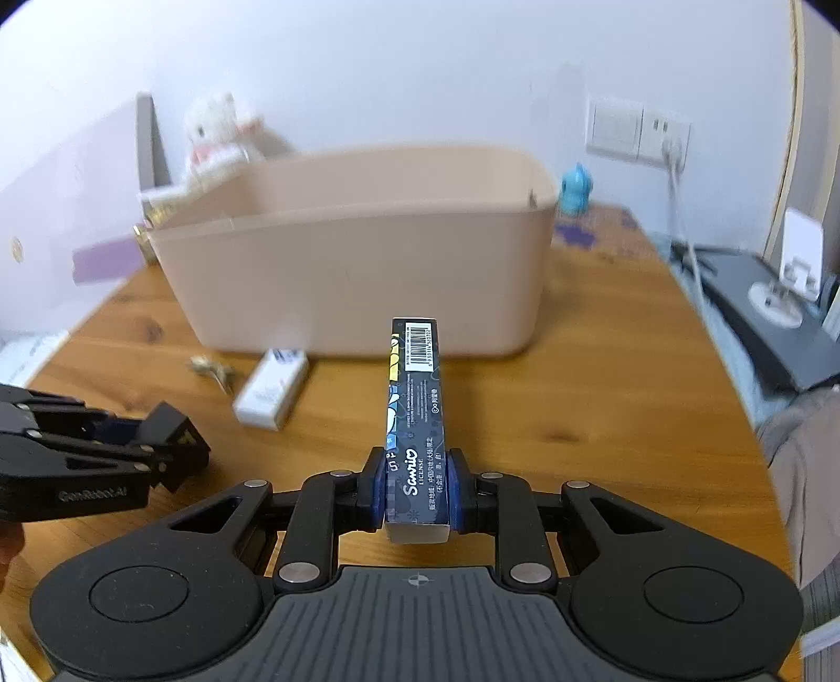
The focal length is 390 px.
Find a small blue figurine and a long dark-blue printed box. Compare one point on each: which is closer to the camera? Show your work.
Small blue figurine: pixel (575, 189), depth ≈ 48.5 cm
Long dark-blue printed box: pixel (415, 399), depth ≈ 14.8 cm
Compare the depths: 14.8 < 48.5
Closer: long dark-blue printed box
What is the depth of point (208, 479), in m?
0.212
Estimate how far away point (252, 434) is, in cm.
23.9
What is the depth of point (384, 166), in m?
0.360
